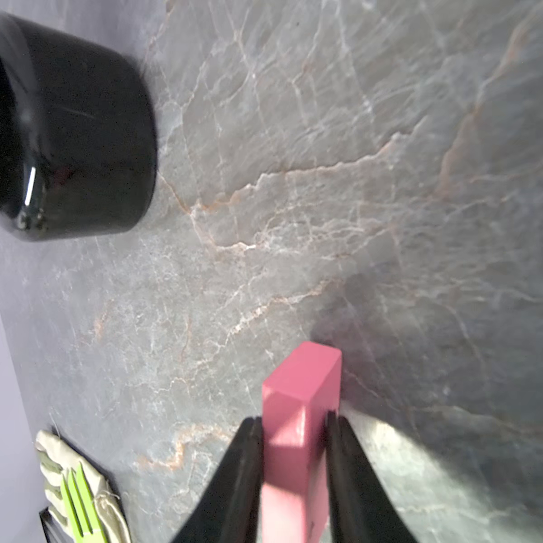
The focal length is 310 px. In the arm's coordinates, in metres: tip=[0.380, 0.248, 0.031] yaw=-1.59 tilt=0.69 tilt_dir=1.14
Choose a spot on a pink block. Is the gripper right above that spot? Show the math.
Pink block: at (302, 376)
Going straight down, the gripper lands at: (292, 439)
Gap right in the picture: about 0.005 m
Gap up in the picture: about 0.022 m
Picture right, in the arm's axes = (cos(yaw), sin(yaw)) = (cos(-1.59), sin(-1.59)) = (-0.019, -1.000)
Picture up, in the arm's axes = (-sin(yaw), cos(yaw)) = (1.000, -0.019)
Move = gap right * picture right + gap up * picture up = 0.005 * (-0.019, -1.000) + 0.022 * (1.000, -0.019) = (0.022, -0.005) m
Goal = tip + move = (0.380, 0.248) + (0.022, -0.005) = (0.402, 0.243) m
Distance to move = sqrt(0.022^2 + (-0.005)^2) = 0.023 m
Lined up (within 0.02 m)? 0.023 >= 0.02, so no
